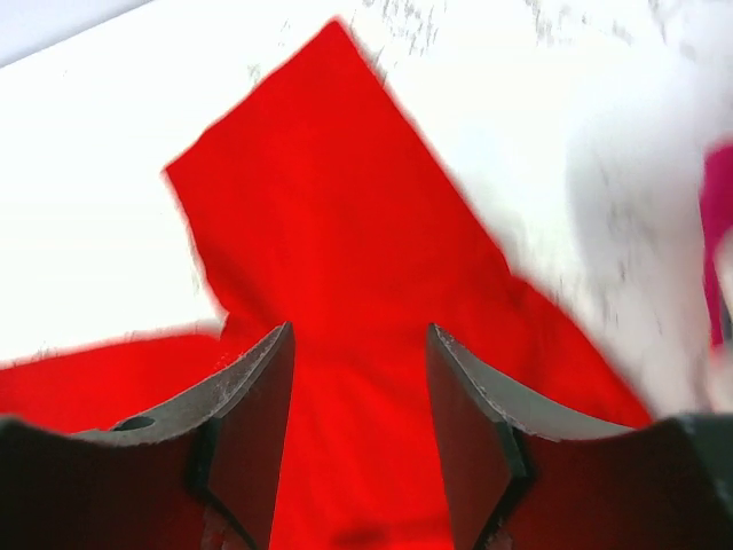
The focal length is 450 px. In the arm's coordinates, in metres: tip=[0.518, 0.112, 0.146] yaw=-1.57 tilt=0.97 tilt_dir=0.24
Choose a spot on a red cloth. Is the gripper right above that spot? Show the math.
Red cloth: pixel (332, 228)
Spot straight below the gripper: (429, 323)
Error right in the image ≈ -0.061 m
Error up in the image ≈ 0.060 m
Image right, in the arm's axes = (cos(yaw), sin(yaw)) = (cos(-1.57), sin(-1.57)) = (0.001, -1.000)
Image up, in the arm's axes = (-sin(yaw), cos(yaw)) = (1.000, 0.001)
Move = error right × image right + error up × image up = -0.061 × (0.001, -1.000) + 0.060 × (1.000, 0.001) = (0.060, 0.061) m
Target = tip + move = (0.518, 0.112) + (0.060, 0.061) = (0.578, 0.173) m
Distance to move = √(0.060² + 0.061²) = 0.086 m
Lined up (within 0.02 m)? 0.086 ≥ 0.02, so no
